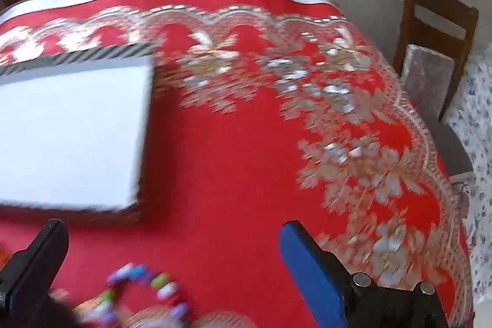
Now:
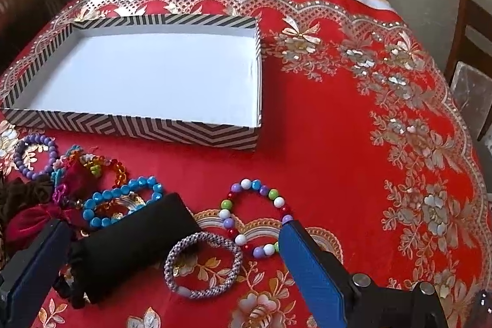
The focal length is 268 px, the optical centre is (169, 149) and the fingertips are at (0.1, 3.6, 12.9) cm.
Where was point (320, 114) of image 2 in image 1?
[227, 159]
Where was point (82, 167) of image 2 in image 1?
out of view
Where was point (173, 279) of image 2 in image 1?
out of view
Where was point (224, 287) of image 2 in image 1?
out of view
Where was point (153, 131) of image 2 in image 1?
[29, 214]
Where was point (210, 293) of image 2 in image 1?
out of view
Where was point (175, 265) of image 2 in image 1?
out of view
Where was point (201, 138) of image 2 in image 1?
[77, 219]
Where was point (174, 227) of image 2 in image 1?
[53, 323]
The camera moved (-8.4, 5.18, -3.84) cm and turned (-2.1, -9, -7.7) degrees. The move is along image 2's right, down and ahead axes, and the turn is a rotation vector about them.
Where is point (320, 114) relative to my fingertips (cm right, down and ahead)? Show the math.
Match in image 1: (227, 159)
Lens distortion: too large to triangulate
Depth by eye ≈ 27.8 cm
Right of the camera ≈ 17.8 cm
Down from the camera ≈ -4.1 cm
Offset = (right, down, depth) − fingertips = (17.8, -4.1, 27.8) − (0.1, 3.6, 12.9) = (17.7, -7.7, 14.9) cm
If I closed now, would that point be between the fingertips? no
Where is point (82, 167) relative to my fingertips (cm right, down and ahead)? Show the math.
Match in image 1: out of view, so can't triangulate
Depth by eye ≈ 24.7 cm
Right of the camera ≈ -8.3 cm
Down from the camera ≈ 1.7 cm
Offset = (right, down, depth) − fingertips = (-8.3, 1.7, 24.7) − (0.1, 3.6, 12.9) = (-8.4, -1.9, 11.8) cm
If I closed now, would that point be between the fingertips? no
